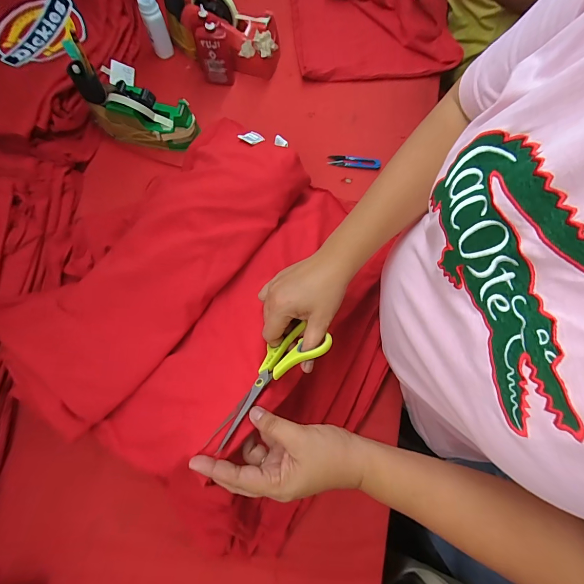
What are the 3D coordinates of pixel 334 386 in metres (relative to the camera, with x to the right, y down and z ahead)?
(0.065, 0.143, 0.477)

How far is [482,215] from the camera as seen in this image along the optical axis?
21.3 cm

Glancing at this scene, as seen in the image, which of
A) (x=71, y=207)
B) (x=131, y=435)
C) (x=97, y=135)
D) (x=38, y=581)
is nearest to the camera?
(x=131, y=435)

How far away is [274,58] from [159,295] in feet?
1.754

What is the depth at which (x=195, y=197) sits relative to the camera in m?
0.460

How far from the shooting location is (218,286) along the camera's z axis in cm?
45.6

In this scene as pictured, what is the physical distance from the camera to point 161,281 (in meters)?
0.429

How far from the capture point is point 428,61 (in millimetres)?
685

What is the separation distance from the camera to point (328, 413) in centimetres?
46.3

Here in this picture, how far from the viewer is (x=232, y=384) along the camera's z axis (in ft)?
1.253

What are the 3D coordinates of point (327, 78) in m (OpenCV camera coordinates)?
(0.077, -0.455, 0.662)

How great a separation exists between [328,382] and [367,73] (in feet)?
2.149

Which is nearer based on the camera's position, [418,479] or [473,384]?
[473,384]

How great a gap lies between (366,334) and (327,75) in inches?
21.73

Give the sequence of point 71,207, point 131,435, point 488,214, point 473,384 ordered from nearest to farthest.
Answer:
point 488,214 < point 473,384 < point 131,435 < point 71,207

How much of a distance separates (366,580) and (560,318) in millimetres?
462

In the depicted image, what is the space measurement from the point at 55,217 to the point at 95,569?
1.704 feet

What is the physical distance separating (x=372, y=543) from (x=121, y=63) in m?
0.954

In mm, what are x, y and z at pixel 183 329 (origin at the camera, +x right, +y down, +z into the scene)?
(-149, 52, 442)

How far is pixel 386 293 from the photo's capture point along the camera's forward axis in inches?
15.48

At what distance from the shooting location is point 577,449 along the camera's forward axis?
6.82 inches

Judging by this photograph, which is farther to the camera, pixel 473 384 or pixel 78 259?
pixel 78 259

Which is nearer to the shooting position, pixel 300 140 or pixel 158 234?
pixel 158 234
